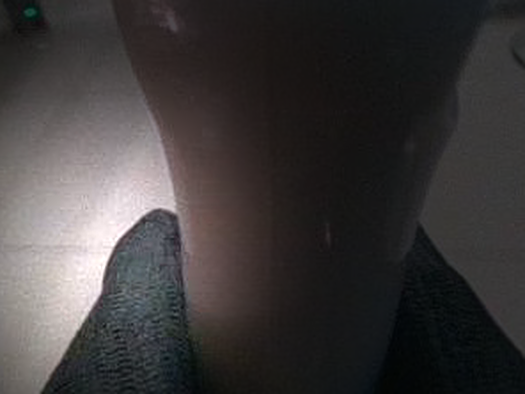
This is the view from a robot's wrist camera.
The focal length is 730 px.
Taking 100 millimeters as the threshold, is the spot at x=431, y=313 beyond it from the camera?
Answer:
No.
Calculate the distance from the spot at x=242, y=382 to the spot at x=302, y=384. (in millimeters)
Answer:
About 5 millimeters.
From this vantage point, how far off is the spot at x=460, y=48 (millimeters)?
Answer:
About 62 millimeters.
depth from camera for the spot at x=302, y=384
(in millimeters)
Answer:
About 64 millimeters.
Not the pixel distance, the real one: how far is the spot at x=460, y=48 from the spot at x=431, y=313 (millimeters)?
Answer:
About 25 millimeters.
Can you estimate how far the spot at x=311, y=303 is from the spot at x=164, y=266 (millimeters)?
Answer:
About 18 millimeters.
